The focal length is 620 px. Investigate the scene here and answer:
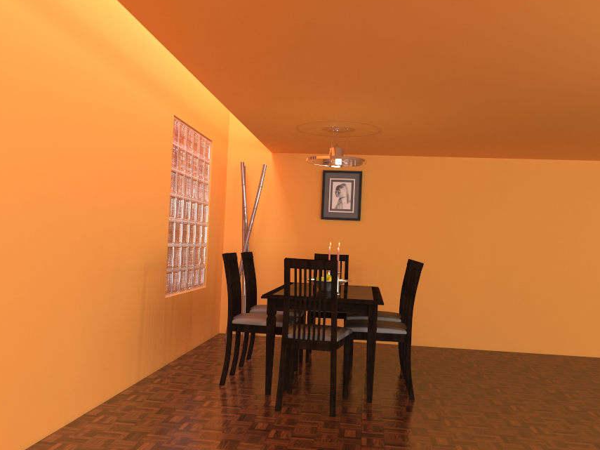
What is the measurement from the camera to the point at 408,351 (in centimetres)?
366

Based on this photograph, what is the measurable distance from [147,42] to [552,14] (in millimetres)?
2337

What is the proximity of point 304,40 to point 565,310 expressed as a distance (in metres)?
4.05

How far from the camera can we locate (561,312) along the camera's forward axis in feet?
18.1

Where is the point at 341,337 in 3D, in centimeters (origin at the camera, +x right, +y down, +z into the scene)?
(22, 60, 333)

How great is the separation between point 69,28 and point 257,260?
3.38 metres

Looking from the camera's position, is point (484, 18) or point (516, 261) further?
point (516, 261)

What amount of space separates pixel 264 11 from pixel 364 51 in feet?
1.93

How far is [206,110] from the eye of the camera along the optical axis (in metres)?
5.06

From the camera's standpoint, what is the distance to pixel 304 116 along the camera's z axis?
13.4 ft

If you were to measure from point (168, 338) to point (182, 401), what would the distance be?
101 centimetres

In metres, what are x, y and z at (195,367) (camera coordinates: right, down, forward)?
(-0.72, 0.97, 4.23)

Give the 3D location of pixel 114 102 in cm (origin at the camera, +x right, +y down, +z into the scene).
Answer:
(-97, -64, 322)

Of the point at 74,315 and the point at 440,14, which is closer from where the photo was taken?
the point at 440,14

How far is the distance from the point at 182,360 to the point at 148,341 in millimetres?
625

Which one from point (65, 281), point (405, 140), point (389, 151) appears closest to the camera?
point (65, 281)

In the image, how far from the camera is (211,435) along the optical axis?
9.13 feet

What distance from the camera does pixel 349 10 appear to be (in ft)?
7.27

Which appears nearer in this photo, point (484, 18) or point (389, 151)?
point (484, 18)

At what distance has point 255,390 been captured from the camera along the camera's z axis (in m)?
3.66

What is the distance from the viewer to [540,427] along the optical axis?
320cm

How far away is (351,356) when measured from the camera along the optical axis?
456 cm

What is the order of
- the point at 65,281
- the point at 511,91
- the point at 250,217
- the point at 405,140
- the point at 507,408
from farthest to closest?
the point at 250,217
the point at 405,140
the point at 507,408
the point at 511,91
the point at 65,281
